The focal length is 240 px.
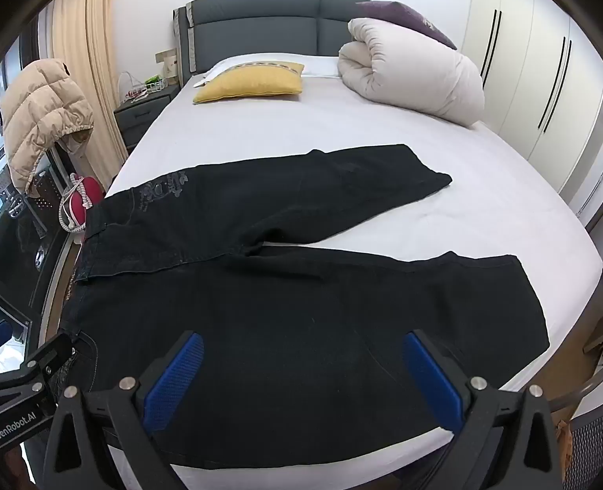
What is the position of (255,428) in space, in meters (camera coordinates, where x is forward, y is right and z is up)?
(0.155, -0.039, -0.151)

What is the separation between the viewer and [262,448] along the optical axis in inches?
5.63

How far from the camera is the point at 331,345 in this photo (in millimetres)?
213

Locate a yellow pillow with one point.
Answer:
[250, 84]

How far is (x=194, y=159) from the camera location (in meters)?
0.42

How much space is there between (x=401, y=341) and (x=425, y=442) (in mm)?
112

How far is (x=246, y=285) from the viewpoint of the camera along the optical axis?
25.2 centimetres

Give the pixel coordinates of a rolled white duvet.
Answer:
[412,80]

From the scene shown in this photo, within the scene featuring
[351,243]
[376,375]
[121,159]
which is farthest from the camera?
[121,159]

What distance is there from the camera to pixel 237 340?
0.21 meters

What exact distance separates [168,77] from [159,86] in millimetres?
109

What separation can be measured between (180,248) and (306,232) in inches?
6.50

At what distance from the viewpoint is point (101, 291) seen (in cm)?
22.8

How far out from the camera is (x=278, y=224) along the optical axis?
30.4 centimetres

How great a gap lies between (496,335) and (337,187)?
0.32 m

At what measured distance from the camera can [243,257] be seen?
10.76 inches

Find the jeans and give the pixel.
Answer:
(302, 288)

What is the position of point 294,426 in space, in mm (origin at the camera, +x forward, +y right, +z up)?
(160, -6, -150)

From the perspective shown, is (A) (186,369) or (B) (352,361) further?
(B) (352,361)
